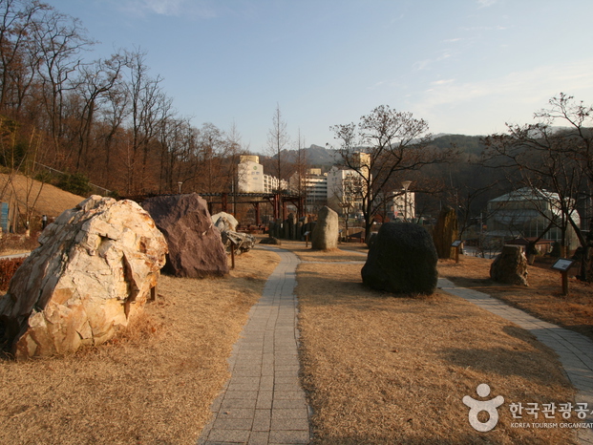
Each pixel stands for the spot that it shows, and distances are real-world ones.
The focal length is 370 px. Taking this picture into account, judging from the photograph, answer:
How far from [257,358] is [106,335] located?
1800 mm

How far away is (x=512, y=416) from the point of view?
3.23 metres

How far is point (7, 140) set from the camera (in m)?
18.9

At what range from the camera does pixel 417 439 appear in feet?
9.22

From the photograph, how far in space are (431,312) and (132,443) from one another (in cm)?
531

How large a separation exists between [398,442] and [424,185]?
2187 centimetres

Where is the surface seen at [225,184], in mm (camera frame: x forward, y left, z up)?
(37497, 7131, 3793)

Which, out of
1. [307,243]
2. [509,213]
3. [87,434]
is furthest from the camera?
[509,213]

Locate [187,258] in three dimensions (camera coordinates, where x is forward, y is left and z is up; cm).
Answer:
(848, 249, -82)

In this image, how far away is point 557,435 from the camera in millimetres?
2978

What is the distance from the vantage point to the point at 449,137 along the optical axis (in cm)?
5734

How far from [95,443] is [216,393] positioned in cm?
111

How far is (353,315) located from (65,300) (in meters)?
4.27

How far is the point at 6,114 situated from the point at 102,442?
27405 mm

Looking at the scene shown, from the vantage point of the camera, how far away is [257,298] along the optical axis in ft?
25.4

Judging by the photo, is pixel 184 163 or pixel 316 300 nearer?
pixel 316 300

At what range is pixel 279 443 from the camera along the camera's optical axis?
2767 millimetres

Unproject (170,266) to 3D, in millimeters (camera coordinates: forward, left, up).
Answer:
(8382, 2850, -1002)

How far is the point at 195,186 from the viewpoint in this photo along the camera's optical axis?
1430 inches

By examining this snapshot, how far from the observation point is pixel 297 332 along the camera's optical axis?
18.0 ft

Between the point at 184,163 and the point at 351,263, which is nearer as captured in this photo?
the point at 351,263

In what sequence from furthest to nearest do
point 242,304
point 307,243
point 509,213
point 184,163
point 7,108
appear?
1. point 184,163
2. point 509,213
3. point 7,108
4. point 307,243
5. point 242,304

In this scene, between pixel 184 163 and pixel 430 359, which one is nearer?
pixel 430 359
